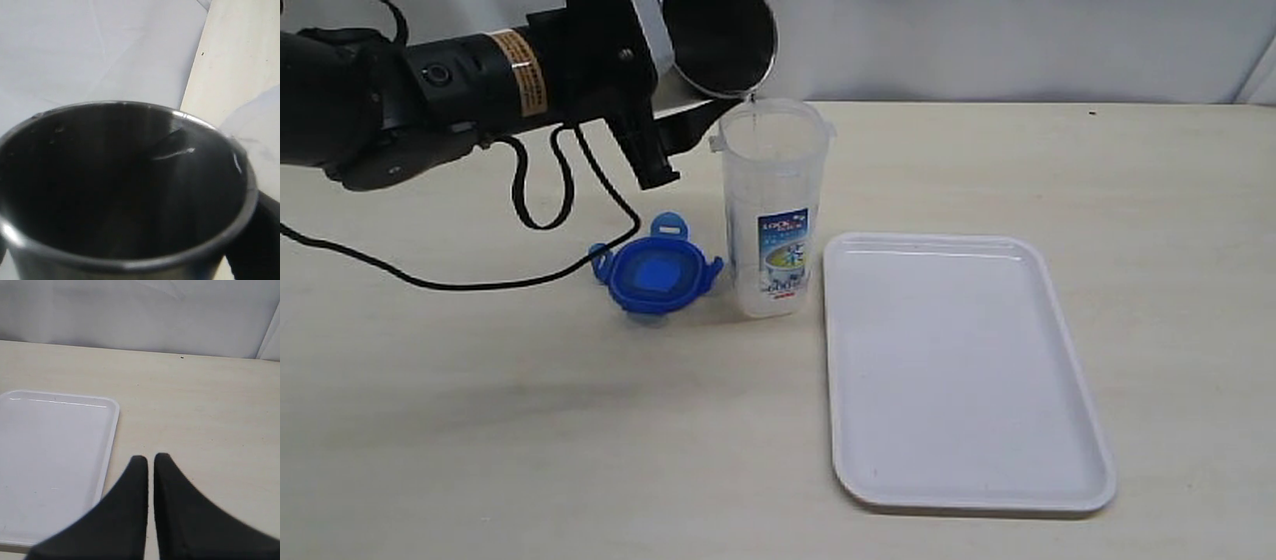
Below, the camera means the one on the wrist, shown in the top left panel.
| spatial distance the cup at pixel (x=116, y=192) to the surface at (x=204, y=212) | 4 centimetres. |
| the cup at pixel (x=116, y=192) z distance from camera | 14 centimetres. |
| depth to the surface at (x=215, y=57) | 53 centimetres. |
